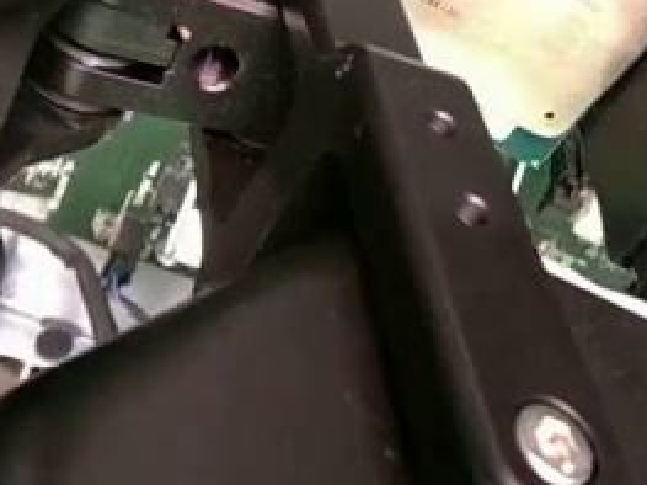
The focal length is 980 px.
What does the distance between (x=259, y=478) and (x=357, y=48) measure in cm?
4.6

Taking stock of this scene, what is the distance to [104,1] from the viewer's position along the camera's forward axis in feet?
0.34

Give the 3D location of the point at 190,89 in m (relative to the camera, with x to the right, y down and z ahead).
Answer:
(-0.015, -0.017, 0.112)

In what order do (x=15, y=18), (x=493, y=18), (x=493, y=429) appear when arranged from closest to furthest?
(x=493, y=429) < (x=15, y=18) < (x=493, y=18)

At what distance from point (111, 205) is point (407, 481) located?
0.19m

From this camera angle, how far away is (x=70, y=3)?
103 mm

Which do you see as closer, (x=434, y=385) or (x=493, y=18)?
(x=434, y=385)

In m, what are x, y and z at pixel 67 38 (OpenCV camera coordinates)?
(-0.027, -0.022, 0.107)

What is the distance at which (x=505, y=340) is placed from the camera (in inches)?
2.84

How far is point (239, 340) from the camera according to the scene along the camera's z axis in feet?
0.23

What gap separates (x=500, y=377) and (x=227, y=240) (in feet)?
0.15

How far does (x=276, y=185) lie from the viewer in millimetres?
103

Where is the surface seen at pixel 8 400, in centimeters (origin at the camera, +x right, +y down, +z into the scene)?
(-2.0, 1.0, 6.5)

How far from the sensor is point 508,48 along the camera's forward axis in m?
0.15

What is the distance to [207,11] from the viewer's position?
0.11m

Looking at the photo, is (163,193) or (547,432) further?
(163,193)

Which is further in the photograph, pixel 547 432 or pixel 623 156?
pixel 623 156

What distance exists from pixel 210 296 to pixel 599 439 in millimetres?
31

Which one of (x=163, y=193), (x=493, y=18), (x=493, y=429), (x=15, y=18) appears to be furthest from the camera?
(x=163, y=193)

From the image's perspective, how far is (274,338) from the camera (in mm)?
73

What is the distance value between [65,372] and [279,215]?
0.04 meters

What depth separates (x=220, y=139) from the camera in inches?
4.60

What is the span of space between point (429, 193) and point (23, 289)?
9.18 inches
